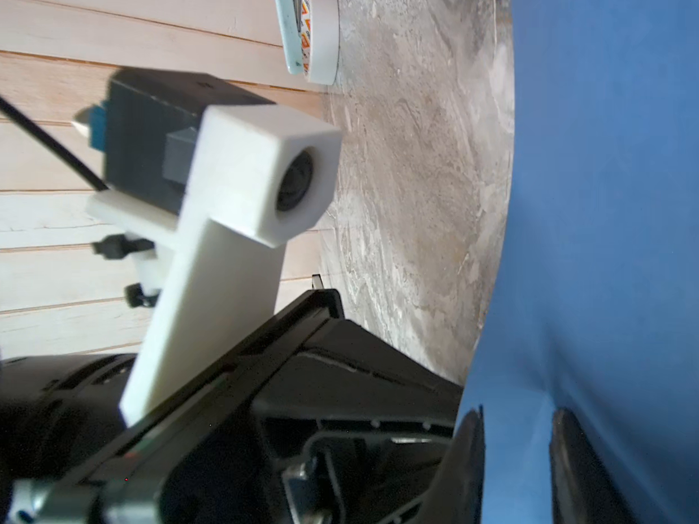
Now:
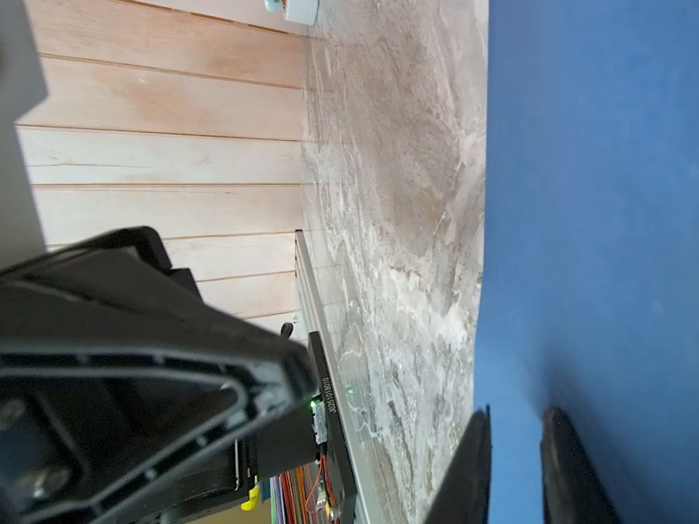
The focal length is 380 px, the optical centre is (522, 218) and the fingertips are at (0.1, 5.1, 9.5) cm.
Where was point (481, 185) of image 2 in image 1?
[501, 228]
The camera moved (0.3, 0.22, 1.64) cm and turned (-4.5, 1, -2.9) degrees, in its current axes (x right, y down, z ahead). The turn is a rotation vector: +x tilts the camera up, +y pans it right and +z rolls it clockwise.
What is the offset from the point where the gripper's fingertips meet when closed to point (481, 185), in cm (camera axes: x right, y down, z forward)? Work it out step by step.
Match in image 1: (501, 228)
Lens distortion: small
Without the rotation = (501, 228) rotated by (4.5, -1, 2.9) degrees = (495, 197)
Disparity in x = 495 - 481 = 14 px
Pixels from centre = 495 - 522 = -27 px
Depth = (focal length * move right - pixels from centre * move ahead) / disparity = (380 * 0.3 - (-27) * 1.64) / 14 = (114 - (-44.28)) / 14 = 158.28 / 14 = 11.3 cm
Right of the camera = (x - centre x) * depth / focal length = (481 - 522) * 11.3 / 380 = -1.2 cm
Down from the camera = (y - centre y) * depth / focal length = (185 - 218) * 11.3 / 380 = -1.0 cm
Offset = (right, down, depth) - fingertips = (-1.2, -1.0, 11.3) - (0.1, 5.1, 9.5) = (-1.3, -6.1, 1.8) cm
Between the fingers? no
